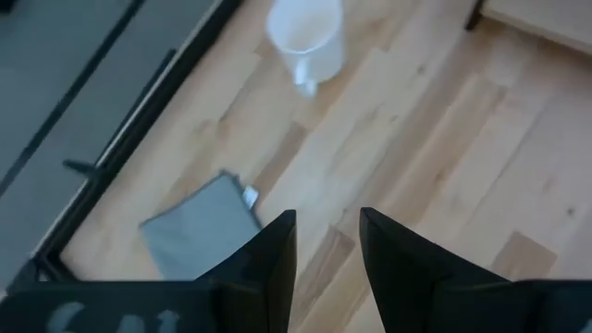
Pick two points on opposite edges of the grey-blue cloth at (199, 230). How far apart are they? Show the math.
True size ≈ 16.5 cm
Edges: (154, 260), (257, 193)
Apparent size = √((257 - 154)² + (260 - 193)²) = 123 px
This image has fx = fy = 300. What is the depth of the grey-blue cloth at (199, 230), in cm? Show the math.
Depth = focal length · true size / apparent size = 300 · 16.5 / 123 = 40.2 cm
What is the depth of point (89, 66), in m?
1.699
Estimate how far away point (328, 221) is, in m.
0.380
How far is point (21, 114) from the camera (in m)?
1.732
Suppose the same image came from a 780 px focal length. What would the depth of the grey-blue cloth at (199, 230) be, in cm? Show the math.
Depth = focal length · true size / apparent size = 780 · 16.5 / 123 = 104.6 cm
